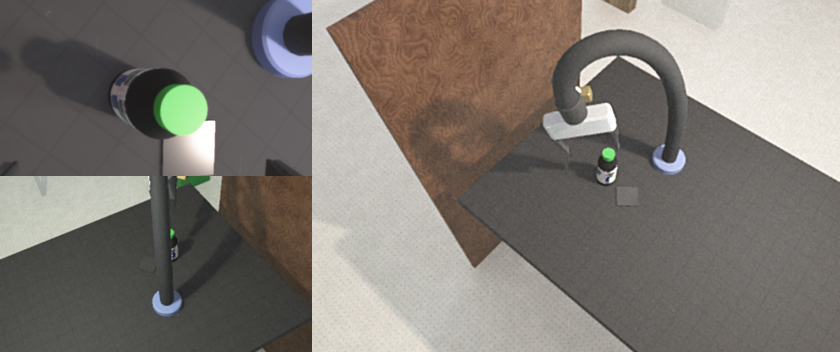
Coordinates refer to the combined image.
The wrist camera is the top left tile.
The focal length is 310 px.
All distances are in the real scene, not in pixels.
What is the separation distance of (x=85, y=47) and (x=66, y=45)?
0.056 feet

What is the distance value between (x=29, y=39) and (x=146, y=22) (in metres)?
0.111

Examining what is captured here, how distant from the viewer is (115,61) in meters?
0.290

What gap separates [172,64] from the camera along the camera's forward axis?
309mm

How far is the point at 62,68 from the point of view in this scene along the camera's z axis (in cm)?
27.5

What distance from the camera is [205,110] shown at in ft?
0.614

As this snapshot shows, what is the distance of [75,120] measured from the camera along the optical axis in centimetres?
28.1

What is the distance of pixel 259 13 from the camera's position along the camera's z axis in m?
0.334

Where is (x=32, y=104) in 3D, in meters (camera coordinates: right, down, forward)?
(-0.111, 0.015, 0.268)

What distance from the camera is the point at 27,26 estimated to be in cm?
26.3

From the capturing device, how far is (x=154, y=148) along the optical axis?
307 millimetres

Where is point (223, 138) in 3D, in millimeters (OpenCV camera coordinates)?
(71, 53, 331)

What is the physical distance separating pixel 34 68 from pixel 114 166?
0.388 ft
